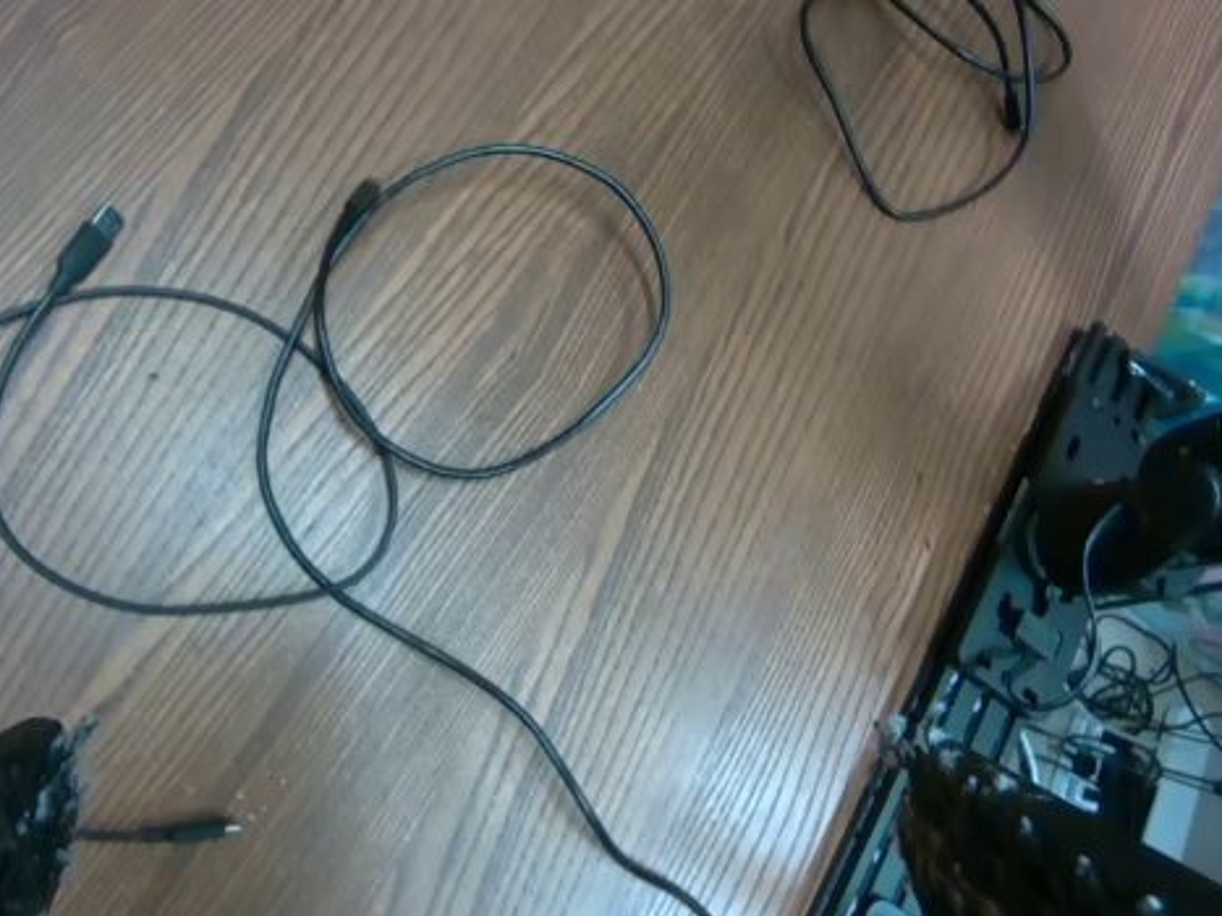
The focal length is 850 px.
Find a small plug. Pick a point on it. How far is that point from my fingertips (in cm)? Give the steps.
Where the fingertips would meet: pixel (492, 774), depth: about 9.5 cm
Small plug: pixel (92, 239), depth: about 40.4 cm
Forward = object depth - fingertip depth = 40.4 - 9.5 = 30.9 cm
Right of the fingertips: about -19.4 cm
Down from the fingertips: about -14.5 cm
Straight-line distance = sqrt(forward^2 + right^2 + down^2) = sqrt(30.9^2 + (-19.4)^2 + (-14.5)^2) = 39.3 cm
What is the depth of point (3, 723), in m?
0.37
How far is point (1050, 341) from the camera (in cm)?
54.6
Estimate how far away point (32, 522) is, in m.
0.39
